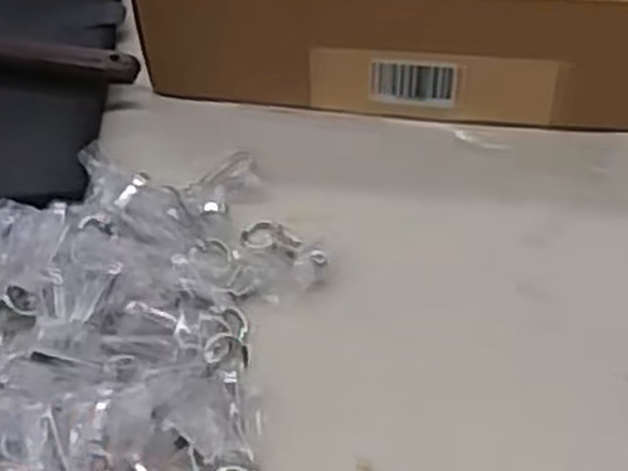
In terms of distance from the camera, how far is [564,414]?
16.81 inches

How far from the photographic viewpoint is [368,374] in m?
0.449

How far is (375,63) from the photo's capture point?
0.552 m

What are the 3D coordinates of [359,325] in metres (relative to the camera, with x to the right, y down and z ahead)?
(0.022, 0.045, 0.469)

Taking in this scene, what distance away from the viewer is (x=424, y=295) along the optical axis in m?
0.480

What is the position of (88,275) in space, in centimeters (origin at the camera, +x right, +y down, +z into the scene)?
(-11.0, 1.9, 45.5)

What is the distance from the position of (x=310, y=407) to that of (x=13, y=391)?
0.443 ft

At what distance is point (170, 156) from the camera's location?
53.8cm

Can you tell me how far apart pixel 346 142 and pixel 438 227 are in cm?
8.2

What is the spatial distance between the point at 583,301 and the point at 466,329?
0.193 feet

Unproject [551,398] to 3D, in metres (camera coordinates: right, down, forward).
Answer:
(0.107, 0.074, 0.433)

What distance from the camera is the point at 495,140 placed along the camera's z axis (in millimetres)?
549

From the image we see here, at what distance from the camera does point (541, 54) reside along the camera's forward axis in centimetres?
53.4

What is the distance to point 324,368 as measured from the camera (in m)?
0.450

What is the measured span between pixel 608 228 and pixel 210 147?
22.3 centimetres

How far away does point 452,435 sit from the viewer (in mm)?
427

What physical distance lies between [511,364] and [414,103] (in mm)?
181
